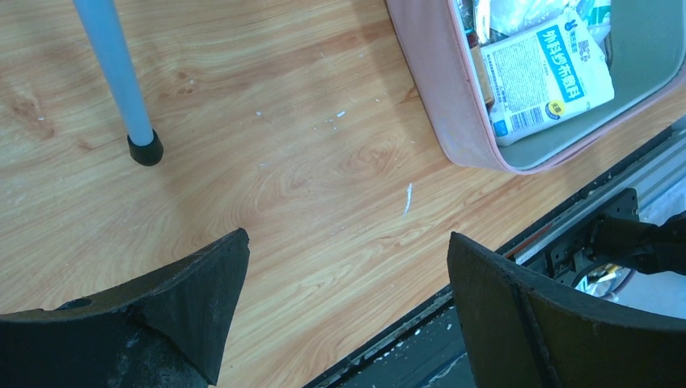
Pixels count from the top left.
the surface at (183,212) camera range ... 10.1 in.
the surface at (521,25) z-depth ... 12.5 in.
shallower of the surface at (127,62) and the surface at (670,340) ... The surface at (670,340).
